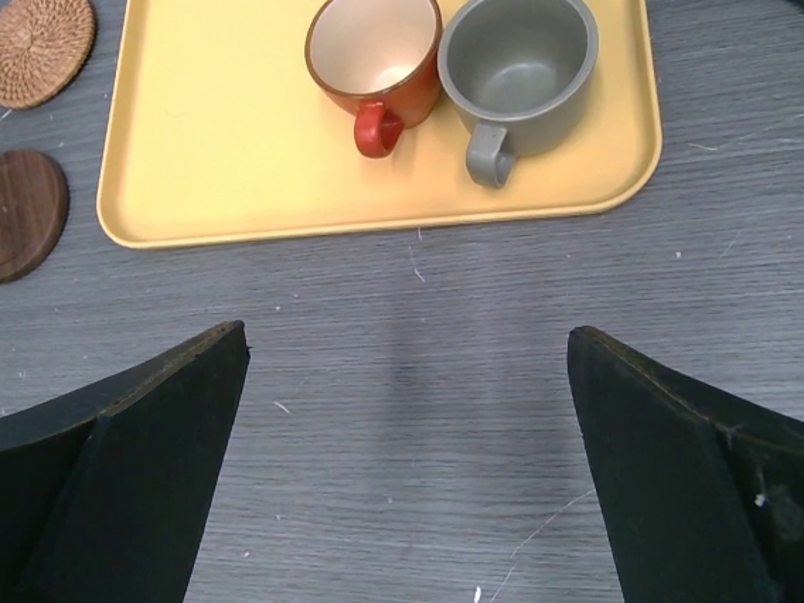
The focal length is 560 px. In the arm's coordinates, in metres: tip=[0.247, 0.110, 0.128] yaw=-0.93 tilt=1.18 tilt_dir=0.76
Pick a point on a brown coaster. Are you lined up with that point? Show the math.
Brown coaster: pixel (19, 191)
Spot straight below the gripper: (475, 377)
Offset right in the image ~ -0.286 m
Offset up in the image ~ 0.121 m
Image right, in the arm's axes = (cos(yaw), sin(yaw)) = (cos(-0.93), sin(-0.93)) = (0.598, -0.802)
Image up, in the arm's axes = (-sin(yaw), cos(yaw)) = (0.802, 0.598)
Move = offset right * image right + offset up * image up = -0.286 * (0.598, -0.802) + 0.121 * (0.802, 0.598) = (-0.074, 0.302) m
Target = tip + move = (0.247, 0.110) + (-0.074, 0.302) = (0.173, 0.412) m
Length of the move = sqrt((-0.074)**2 + 0.302**2) = 0.311 m
Lined up (within 0.02 m)? 0.311 >= 0.02, so no
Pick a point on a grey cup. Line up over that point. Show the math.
Grey cup: pixel (520, 47)
Spot straight below the gripper: (475, 377)
Offset right in the image ~ 0.031 m
Offset up in the image ~ 0.152 m
Image right, in the arm's axes = (cos(yaw), sin(yaw)) = (cos(-0.93), sin(-0.93)) = (0.598, -0.802)
Image up, in the arm's axes = (-sin(yaw), cos(yaw)) = (0.802, 0.598)
Move = offset right * image right + offset up * image up = 0.031 * (0.598, -0.802) + 0.152 * (0.802, 0.598) = (0.140, 0.066) m
Target = tip + move = (0.247, 0.110) + (0.140, 0.066) = (0.387, 0.176) m
Length of the move = sqrt(0.140**2 + 0.066**2) = 0.155 m
Lined up already (within 0.02 m)? 0.155 >= 0.02, so no
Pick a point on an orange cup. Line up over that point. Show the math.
Orange cup: pixel (371, 44)
Spot straight below the gripper: (475, 377)
Offset right in the image ~ -0.042 m
Offset up in the image ~ 0.162 m
Image right, in the arm's axes = (cos(yaw), sin(yaw)) = (cos(-0.93), sin(-0.93)) = (0.598, -0.802)
Image up, in the arm's axes = (-sin(yaw), cos(yaw)) = (0.802, 0.598)
Move = offset right * image right + offset up * image up = -0.042 * (0.598, -0.802) + 0.162 * (0.802, 0.598) = (0.105, 0.131) m
Target = tip + move = (0.247, 0.110) + (0.105, 0.131) = (0.352, 0.241) m
Length of the move = sqrt(0.105**2 + 0.131**2) = 0.168 m
Lined up already (within 0.02 m)? 0.168 >= 0.02, so no
